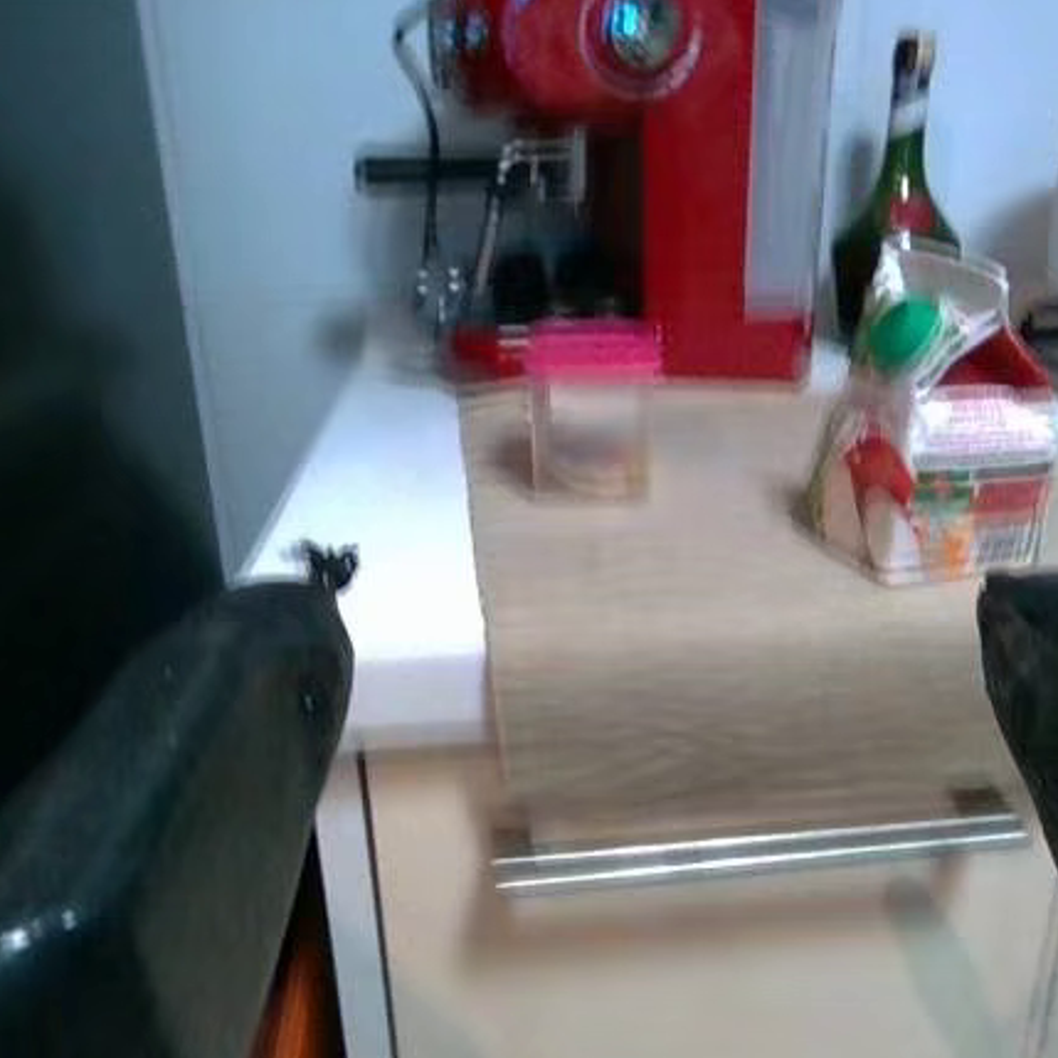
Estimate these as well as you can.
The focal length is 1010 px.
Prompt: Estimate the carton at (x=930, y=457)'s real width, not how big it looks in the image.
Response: 7.9 cm

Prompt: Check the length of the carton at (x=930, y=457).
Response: 12.3 cm

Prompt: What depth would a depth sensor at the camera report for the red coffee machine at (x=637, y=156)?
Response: 64.5 cm

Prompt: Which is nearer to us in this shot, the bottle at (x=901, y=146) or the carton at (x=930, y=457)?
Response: The carton

